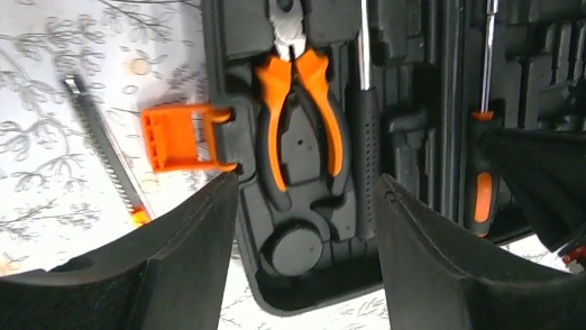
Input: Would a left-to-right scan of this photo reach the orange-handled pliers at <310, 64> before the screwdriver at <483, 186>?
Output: Yes
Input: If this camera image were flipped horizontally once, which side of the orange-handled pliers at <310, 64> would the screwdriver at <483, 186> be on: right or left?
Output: Left
